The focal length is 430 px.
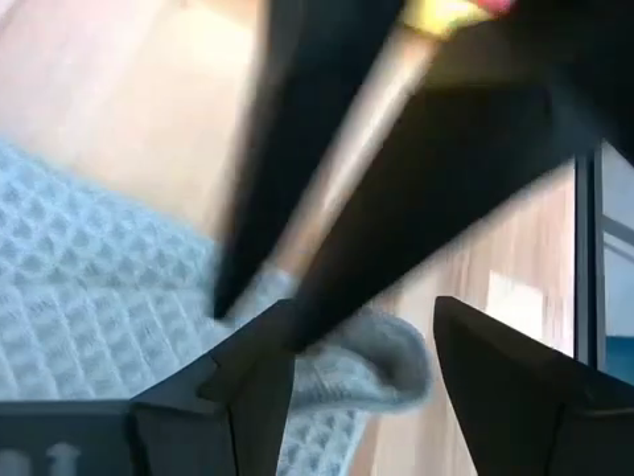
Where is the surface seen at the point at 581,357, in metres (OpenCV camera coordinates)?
(0.131, 0.059, 0.206)

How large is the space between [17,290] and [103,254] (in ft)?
0.085

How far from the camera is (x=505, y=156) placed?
0.061 meters

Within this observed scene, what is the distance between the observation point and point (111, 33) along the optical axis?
0.169 meters

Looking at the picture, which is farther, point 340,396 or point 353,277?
point 340,396

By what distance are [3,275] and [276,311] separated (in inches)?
3.67

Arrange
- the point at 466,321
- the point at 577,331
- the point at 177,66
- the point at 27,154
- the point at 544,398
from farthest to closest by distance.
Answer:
the point at 577,331 > the point at 177,66 > the point at 27,154 > the point at 466,321 > the point at 544,398

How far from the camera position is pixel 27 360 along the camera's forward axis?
0.125 m

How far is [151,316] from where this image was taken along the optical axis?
0.141 m

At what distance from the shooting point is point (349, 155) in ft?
0.652

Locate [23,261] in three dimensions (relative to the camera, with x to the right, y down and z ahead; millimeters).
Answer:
(-92, 7, 134)

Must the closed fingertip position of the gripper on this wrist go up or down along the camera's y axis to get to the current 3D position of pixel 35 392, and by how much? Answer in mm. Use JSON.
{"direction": "down", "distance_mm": 24}

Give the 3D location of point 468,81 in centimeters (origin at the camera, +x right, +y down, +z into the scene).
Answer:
(2.5, -2.6, 7.1)

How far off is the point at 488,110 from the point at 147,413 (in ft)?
0.193

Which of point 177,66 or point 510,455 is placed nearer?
point 510,455

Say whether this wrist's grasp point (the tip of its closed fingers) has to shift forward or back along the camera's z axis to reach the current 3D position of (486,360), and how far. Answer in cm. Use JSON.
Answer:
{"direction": "back", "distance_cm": 3.2}

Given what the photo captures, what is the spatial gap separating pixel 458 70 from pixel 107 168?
12.6cm

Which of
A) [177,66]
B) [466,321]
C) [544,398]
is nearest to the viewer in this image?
[544,398]

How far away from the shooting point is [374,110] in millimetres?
212

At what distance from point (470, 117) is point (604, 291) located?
0.212m

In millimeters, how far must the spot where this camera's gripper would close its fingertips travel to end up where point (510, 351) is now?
42

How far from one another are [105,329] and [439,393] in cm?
12.7

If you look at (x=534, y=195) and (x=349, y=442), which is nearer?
(x=349, y=442)

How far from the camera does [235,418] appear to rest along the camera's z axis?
2.33 inches

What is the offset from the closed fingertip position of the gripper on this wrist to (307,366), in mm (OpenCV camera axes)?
(-15, 23, 34)

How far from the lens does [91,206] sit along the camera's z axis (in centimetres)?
14.5

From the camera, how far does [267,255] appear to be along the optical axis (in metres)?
0.064
